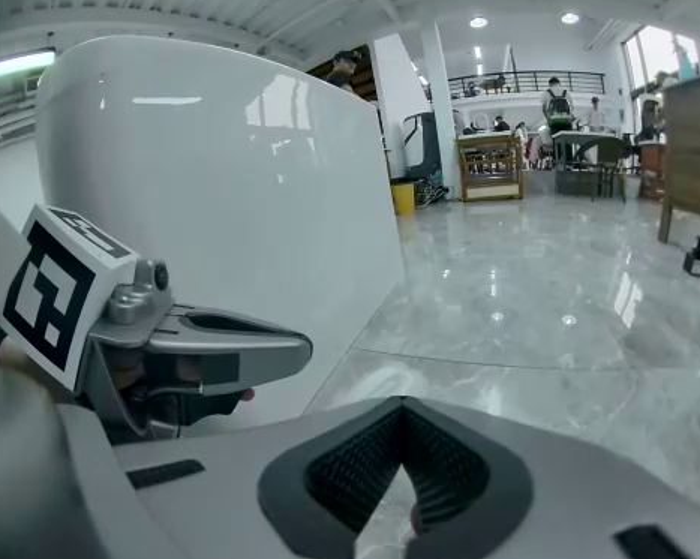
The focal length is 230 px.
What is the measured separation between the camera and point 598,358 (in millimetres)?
235

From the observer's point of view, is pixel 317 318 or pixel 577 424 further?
pixel 317 318

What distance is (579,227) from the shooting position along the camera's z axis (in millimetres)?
832

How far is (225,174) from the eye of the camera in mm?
277

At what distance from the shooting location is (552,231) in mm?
858

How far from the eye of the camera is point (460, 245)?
942 mm

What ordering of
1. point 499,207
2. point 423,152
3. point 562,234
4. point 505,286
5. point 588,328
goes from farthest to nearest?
point 423,152
point 499,207
point 562,234
point 505,286
point 588,328

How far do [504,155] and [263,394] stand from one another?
3058mm

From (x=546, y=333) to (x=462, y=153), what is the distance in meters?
2.809

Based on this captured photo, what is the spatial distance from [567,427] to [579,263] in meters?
0.655

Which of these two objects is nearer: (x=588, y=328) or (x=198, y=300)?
(x=198, y=300)

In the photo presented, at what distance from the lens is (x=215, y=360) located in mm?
115

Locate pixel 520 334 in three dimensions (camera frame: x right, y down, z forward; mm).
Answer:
(341, 113, 366)

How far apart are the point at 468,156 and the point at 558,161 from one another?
3.991 ft

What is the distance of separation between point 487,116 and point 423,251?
21.996 feet

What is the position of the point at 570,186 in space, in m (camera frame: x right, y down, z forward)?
(2.656, -1.233, 1.882)

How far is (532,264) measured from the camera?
60.7cm

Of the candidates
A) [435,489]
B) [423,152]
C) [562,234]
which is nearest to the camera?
[435,489]

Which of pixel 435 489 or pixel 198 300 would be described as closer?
pixel 435 489

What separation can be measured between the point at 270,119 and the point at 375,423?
1.372ft

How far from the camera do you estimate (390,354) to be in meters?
0.443

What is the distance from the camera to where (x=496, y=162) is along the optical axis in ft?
6.955

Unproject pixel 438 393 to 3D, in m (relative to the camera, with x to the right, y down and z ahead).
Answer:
(0.137, 0.186, 0.320)
